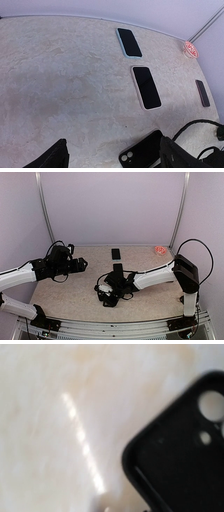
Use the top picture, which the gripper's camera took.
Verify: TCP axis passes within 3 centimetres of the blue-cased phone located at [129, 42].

Nope

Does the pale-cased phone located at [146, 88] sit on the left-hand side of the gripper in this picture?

Nope

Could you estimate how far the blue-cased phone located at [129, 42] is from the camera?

44.9 centimetres

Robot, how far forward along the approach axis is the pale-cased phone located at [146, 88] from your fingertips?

27.4 centimetres

